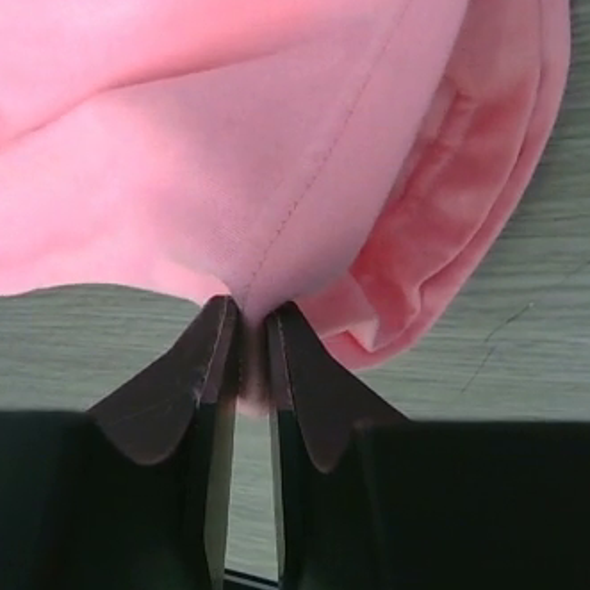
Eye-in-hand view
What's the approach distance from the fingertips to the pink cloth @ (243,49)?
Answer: 0.083 meters
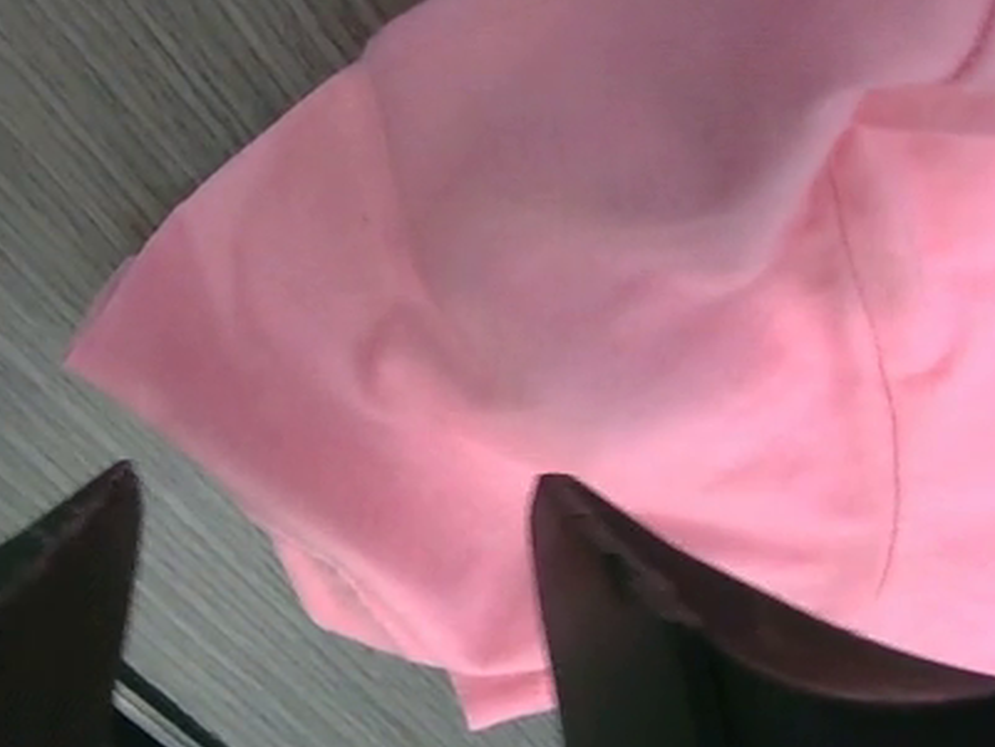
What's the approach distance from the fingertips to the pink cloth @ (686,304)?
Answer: 0.024 meters
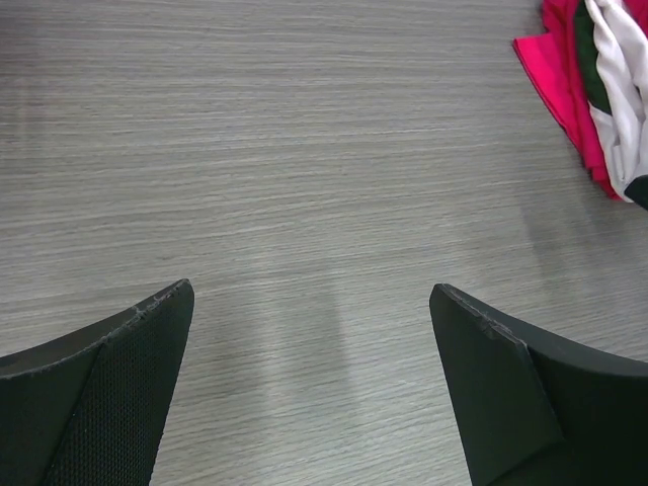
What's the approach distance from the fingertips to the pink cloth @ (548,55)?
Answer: 0.293 meters
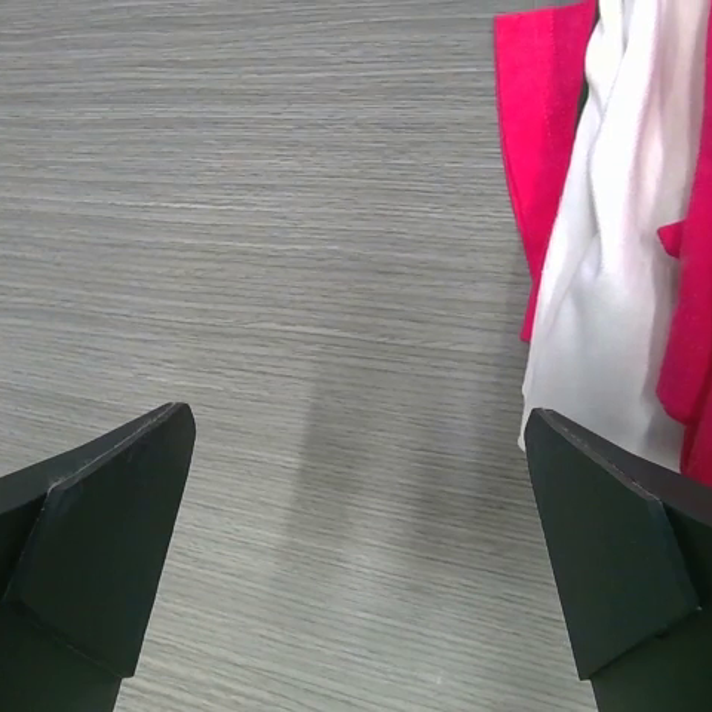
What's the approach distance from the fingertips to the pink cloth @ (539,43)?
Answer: 0.166 meters
